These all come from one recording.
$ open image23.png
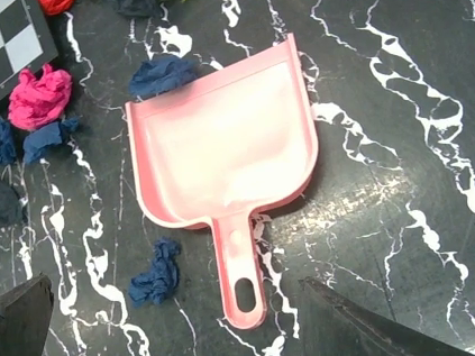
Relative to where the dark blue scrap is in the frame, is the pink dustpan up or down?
Up
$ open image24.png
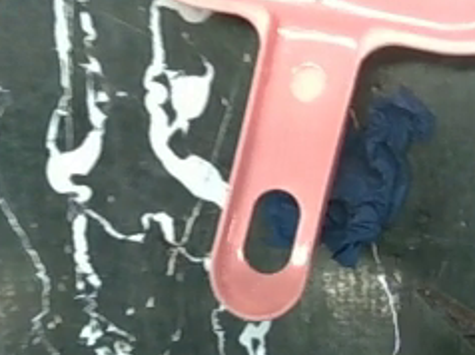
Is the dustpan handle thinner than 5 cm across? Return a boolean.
True
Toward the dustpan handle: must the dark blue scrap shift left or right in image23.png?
Right
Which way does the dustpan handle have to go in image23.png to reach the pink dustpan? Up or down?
Up
